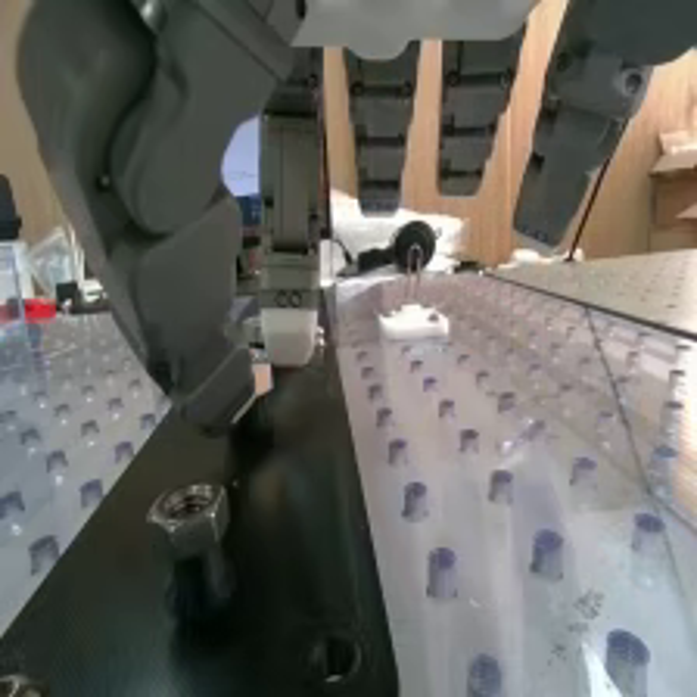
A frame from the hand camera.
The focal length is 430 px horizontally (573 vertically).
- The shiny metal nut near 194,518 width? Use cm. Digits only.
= 1.2
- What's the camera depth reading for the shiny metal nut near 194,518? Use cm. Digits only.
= 7.6
